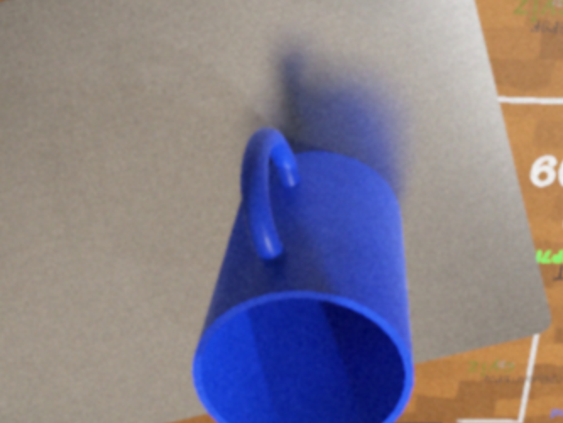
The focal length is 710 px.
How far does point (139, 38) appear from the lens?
32.2cm

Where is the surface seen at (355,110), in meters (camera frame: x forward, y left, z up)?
(0.329, -0.035, 0.047)

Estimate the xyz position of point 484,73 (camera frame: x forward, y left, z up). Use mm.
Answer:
(312, -92, 62)

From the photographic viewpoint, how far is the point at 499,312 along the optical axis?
1.256 feet

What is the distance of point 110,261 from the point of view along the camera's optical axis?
0.389 meters

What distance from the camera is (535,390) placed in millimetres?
412

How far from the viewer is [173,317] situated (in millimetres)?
406

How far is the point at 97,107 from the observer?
13.49 inches

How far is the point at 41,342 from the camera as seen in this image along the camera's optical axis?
1.391ft

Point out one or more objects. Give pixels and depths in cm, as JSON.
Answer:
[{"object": "mug", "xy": [308, 346], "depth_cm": 34.5}]

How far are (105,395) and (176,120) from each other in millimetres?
187

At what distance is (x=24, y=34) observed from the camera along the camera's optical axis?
0.327 metres
